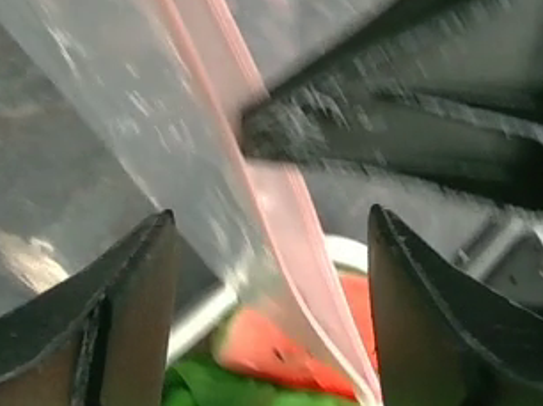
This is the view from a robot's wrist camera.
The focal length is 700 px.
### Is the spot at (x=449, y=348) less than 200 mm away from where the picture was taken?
yes

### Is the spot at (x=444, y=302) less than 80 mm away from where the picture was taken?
no

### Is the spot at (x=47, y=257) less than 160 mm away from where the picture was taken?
no

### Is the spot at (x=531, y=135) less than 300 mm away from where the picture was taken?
yes

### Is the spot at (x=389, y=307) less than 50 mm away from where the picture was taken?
no

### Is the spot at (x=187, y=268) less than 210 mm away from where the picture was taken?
no

